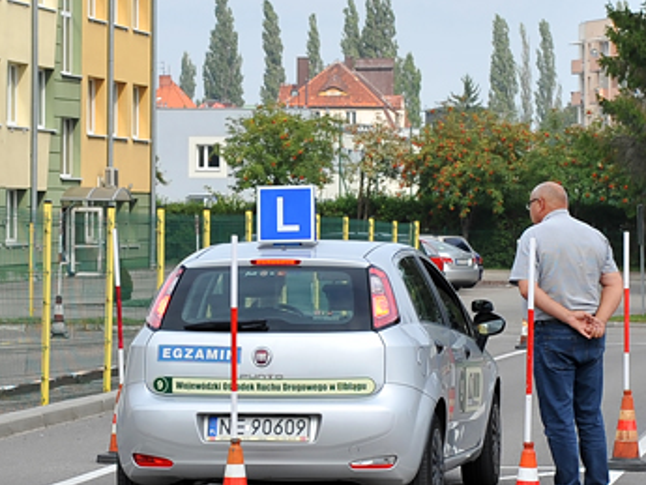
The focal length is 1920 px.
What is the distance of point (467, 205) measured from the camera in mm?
66274

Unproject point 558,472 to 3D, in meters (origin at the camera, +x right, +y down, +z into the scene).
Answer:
(1.23, 1.20, 9.96)

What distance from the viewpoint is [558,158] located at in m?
66.9

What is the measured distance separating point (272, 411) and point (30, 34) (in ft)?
138

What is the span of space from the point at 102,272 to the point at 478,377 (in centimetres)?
1018

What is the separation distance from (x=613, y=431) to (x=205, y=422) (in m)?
6.37

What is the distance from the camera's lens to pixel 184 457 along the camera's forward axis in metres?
9.39

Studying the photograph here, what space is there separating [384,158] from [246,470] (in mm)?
68503

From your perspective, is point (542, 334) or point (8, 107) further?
point (8, 107)

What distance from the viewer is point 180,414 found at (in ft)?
30.9

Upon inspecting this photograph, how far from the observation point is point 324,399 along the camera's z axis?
30.7 ft

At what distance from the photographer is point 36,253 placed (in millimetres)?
18049

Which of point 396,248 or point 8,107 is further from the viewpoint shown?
point 8,107

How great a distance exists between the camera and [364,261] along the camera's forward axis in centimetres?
977

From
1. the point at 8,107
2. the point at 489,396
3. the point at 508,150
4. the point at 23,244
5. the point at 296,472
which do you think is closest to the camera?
the point at 296,472

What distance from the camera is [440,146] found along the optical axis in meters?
66.8

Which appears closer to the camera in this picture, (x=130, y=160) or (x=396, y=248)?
(x=396, y=248)

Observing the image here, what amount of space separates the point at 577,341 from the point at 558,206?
81cm

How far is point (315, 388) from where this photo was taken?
9371 millimetres

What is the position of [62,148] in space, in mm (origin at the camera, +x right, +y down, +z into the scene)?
(-7123, -2565, 53025)

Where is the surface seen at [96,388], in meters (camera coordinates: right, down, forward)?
(-2.24, 1.45, 19.13)

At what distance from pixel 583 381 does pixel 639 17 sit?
32761mm

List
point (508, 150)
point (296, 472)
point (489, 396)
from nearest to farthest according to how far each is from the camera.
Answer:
point (296, 472)
point (489, 396)
point (508, 150)
